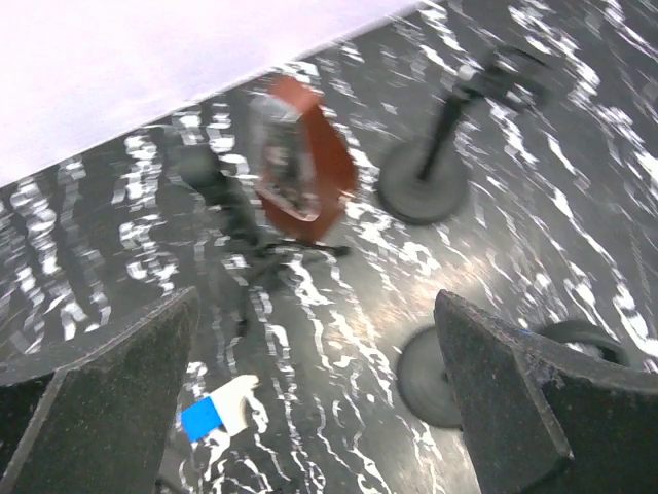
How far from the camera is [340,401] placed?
0.438m

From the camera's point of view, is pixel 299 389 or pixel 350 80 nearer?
pixel 299 389

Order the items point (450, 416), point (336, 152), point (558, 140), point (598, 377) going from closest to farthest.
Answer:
point (598, 377) → point (336, 152) → point (450, 416) → point (558, 140)

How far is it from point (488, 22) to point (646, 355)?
0.468m

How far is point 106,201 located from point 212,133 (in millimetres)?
164

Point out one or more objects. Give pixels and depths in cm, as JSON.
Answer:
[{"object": "round-footed stand", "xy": [422, 191], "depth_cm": 48.0}, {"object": "red box", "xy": [313, 154], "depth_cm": 35.6}]

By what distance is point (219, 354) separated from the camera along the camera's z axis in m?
0.460

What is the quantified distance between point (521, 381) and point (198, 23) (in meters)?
0.509

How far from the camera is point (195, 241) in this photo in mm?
499

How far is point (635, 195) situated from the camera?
47.9 cm

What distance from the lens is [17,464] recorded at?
0.208ft

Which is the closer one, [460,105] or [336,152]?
[460,105]

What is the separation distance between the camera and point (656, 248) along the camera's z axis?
0.461 metres

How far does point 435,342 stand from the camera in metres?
0.449

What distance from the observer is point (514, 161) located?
0.501 metres

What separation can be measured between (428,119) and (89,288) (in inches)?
18.80

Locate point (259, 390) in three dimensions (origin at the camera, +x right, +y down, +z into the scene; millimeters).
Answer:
(-69, 155, 446)

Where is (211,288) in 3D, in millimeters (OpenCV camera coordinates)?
(-132, 46, 481)
